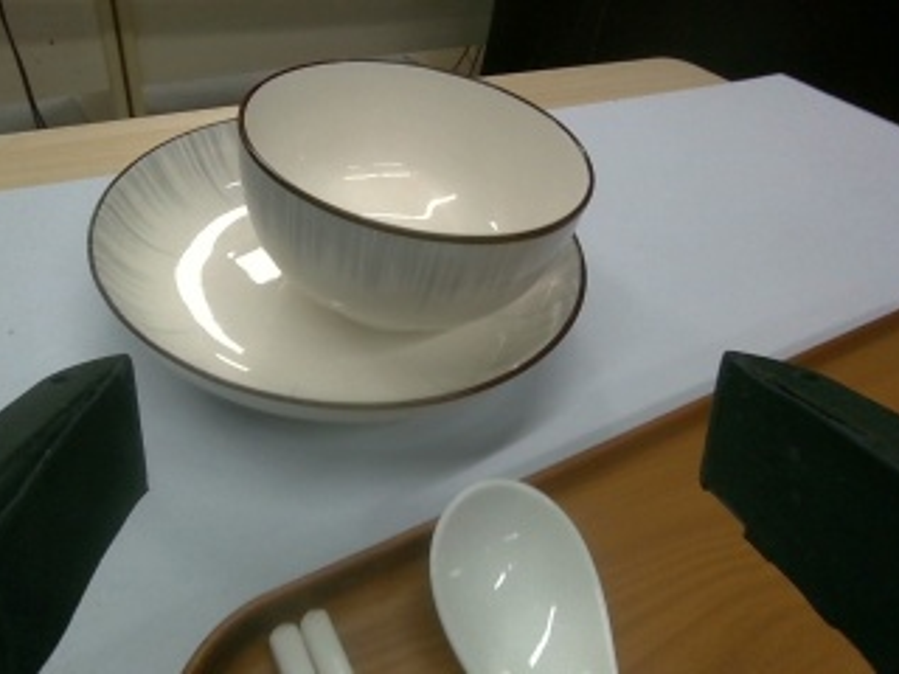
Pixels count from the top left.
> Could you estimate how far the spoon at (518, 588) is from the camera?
15.0 centimetres
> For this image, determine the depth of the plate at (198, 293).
23.4 centimetres
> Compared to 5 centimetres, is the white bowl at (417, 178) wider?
yes
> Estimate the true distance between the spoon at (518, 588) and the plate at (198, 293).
15.3 centimetres
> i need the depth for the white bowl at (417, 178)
24.3 centimetres
